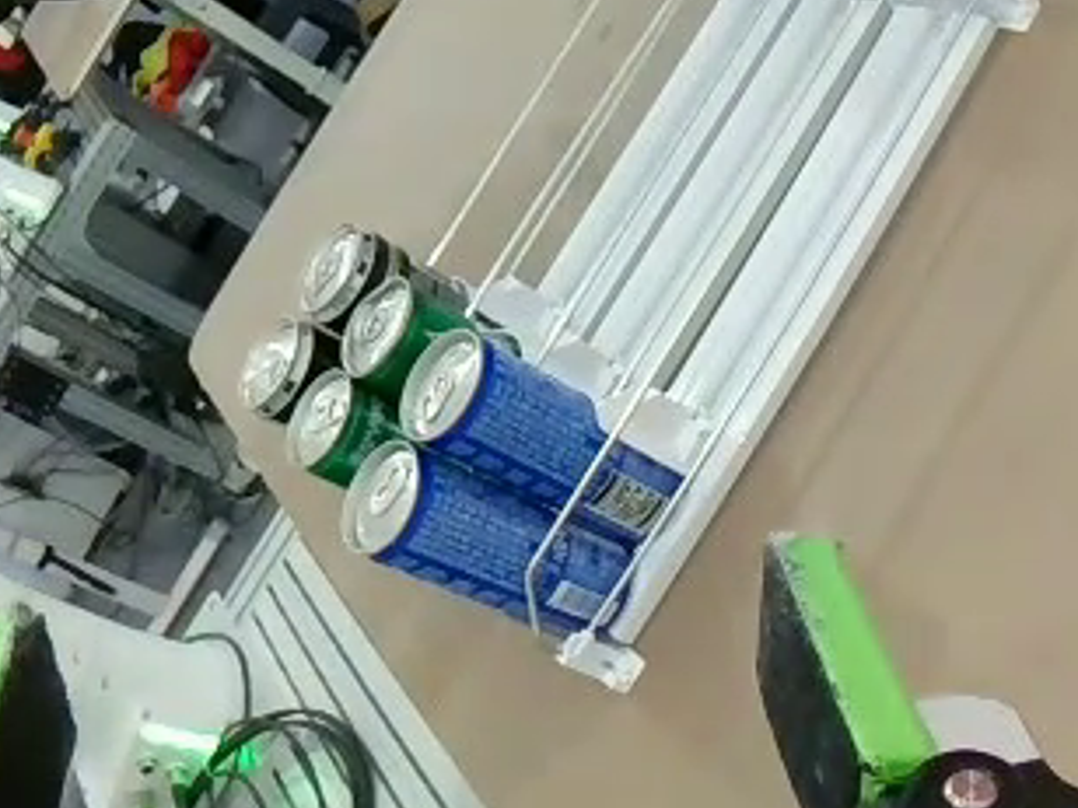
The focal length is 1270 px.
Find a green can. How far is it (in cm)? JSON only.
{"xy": [341, 417], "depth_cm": 58.7}
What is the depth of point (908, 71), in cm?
60.5
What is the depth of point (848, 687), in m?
0.110
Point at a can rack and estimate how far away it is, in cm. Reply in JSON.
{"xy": [684, 302], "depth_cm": 65.1}
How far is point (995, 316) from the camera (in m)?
0.506
